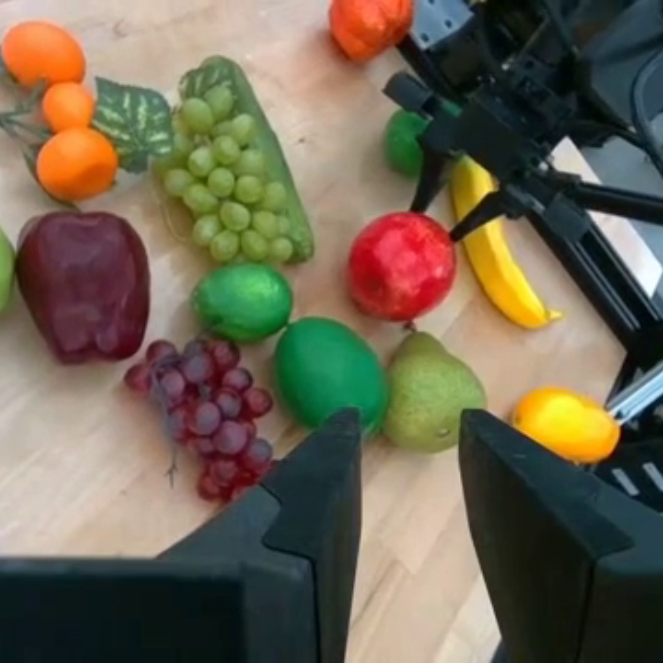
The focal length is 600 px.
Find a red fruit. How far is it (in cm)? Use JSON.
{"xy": [404, 247], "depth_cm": 39.7}
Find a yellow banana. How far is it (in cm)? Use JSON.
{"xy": [509, 291], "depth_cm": 53.7}
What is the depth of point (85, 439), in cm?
32.8
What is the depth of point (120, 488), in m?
0.330
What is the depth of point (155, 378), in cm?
32.9
